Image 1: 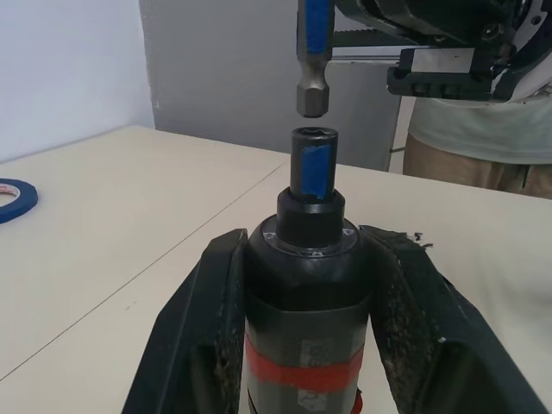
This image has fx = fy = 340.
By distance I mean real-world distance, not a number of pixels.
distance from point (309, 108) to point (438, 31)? Looks like 0.059 m.
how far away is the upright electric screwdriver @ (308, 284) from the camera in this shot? Looks like 0.075 m.
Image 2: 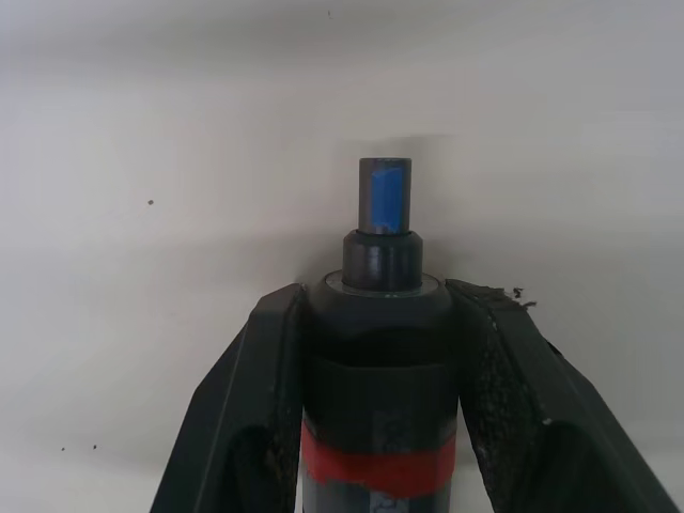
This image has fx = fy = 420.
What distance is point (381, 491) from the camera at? Looks like 0.082 m.
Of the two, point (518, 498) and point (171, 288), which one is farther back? Point (171, 288) is farther.
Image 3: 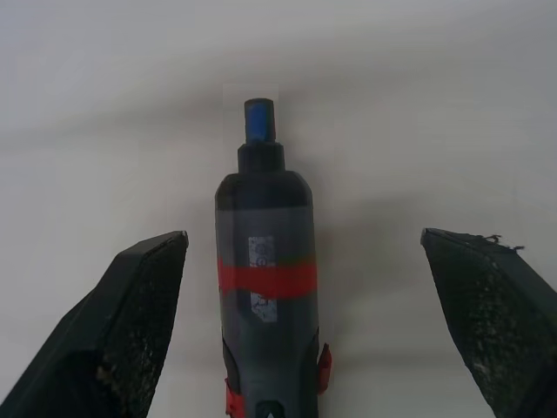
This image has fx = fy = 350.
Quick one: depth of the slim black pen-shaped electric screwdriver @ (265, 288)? Around 0.115 m.
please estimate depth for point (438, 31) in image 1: Around 0.101 m.
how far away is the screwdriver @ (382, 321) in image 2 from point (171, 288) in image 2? The distance is about 0.056 m.
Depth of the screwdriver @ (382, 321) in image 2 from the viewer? 0.081 m.
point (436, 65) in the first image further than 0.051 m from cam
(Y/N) Y
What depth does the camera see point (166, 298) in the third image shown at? Its depth is about 0.084 m.
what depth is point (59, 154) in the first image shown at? 0.569 m from the camera.
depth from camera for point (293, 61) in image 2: 0.093 m, roughly.
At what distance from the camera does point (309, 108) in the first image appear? 0.073 m, roughly.
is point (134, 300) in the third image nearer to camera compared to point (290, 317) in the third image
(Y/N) Y
